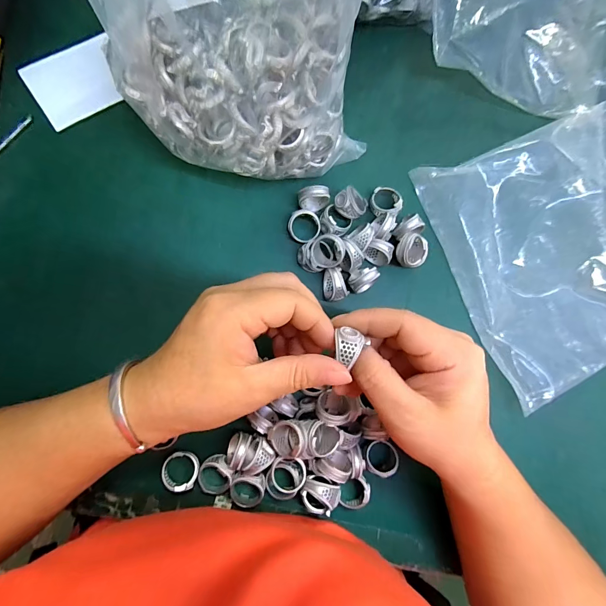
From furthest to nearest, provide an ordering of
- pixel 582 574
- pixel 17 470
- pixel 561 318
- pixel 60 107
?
1. pixel 561 318
2. pixel 60 107
3. pixel 582 574
4. pixel 17 470

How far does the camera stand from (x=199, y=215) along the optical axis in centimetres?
26.5

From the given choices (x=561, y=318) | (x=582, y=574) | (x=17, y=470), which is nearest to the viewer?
(x=17, y=470)

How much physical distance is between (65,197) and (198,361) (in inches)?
7.12

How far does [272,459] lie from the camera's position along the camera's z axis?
0.236m

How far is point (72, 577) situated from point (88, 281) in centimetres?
17.3

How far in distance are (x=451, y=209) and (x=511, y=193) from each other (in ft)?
0.155

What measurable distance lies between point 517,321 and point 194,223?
27.5 cm

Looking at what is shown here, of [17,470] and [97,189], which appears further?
[97,189]

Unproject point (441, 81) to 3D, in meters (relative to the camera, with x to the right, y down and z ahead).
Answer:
(0.122, -0.196, 0.307)

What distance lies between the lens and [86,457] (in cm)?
17.7

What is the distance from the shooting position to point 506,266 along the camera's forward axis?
289 mm

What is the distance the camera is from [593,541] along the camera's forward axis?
0.941 feet

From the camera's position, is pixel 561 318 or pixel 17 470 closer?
pixel 17 470

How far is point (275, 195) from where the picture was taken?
0.272 metres

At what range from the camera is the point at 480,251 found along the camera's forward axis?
0.930 feet

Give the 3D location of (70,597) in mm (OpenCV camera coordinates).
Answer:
(-99, 126, 149)

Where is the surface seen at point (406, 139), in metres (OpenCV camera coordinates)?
(0.089, -0.140, 0.299)

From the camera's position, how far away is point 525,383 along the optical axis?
0.281 meters

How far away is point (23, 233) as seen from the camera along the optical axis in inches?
9.57

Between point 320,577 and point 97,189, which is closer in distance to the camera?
point 320,577

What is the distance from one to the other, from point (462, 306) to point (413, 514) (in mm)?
171

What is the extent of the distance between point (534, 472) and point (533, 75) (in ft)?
1.091
